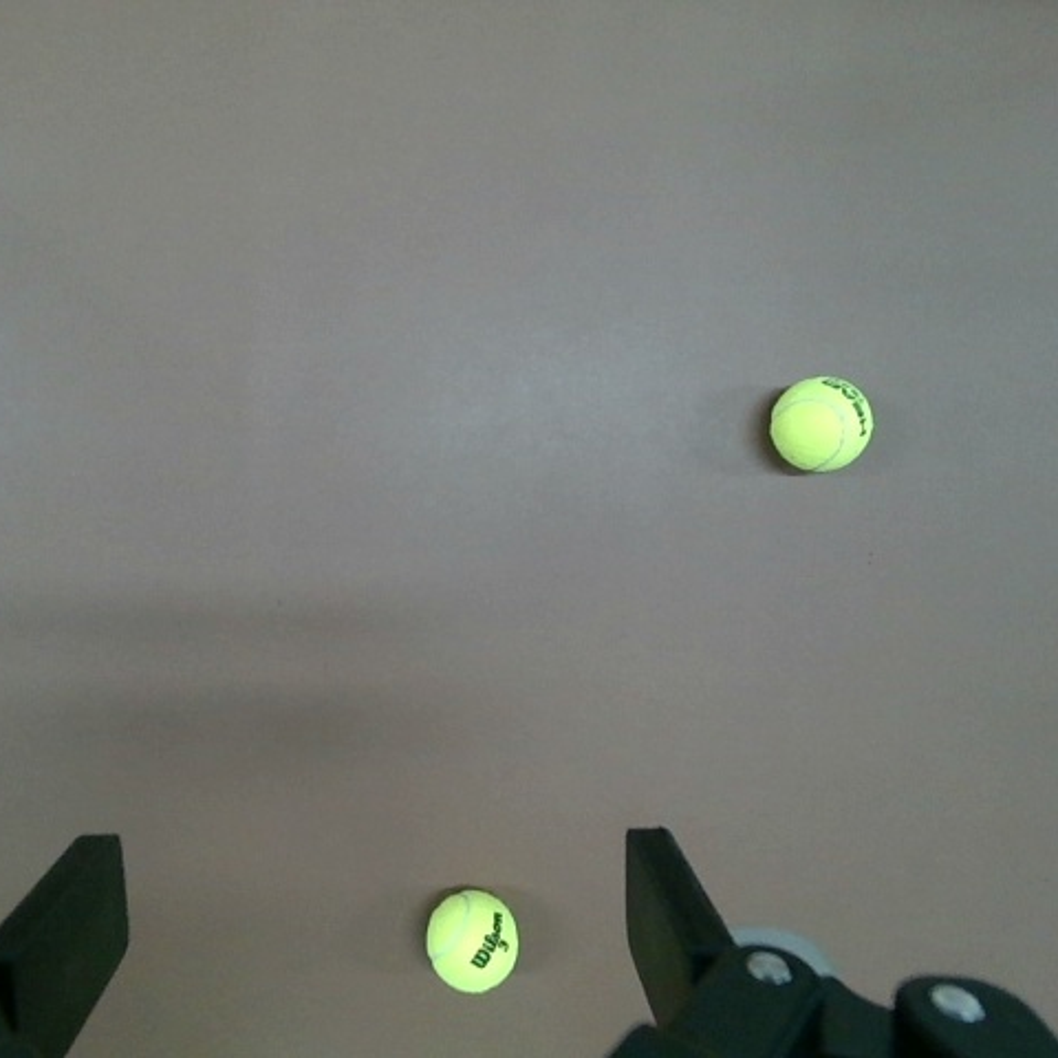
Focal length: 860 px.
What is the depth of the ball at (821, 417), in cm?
59.8
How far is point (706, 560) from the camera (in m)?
0.639
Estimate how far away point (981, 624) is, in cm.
64.1
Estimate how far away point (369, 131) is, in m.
0.618
